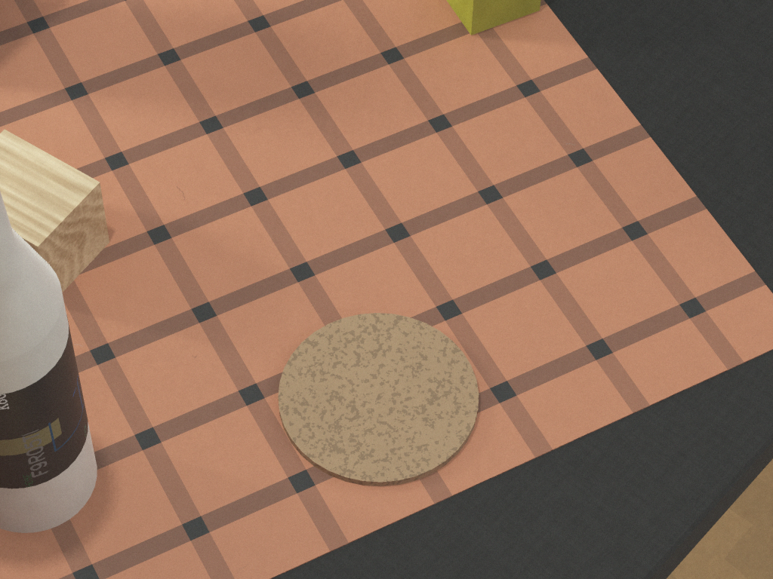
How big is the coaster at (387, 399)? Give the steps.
Physical span ~ 9.4 cm
Edges: (278, 399), (478, 399)
Span in pixels = 478 - 278 = 200 px
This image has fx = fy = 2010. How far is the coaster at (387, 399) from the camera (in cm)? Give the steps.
Distance = focal length * physical span / span in pixels = 2010 * 9.4 / 200 = 94.5 cm
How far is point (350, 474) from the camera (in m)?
0.923
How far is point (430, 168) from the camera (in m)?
1.035
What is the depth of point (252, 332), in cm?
97.4
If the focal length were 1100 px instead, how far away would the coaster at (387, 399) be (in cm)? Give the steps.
Distance = focal length * physical span / span in pixels = 1100 * 9.4 / 200 = 51.7 cm
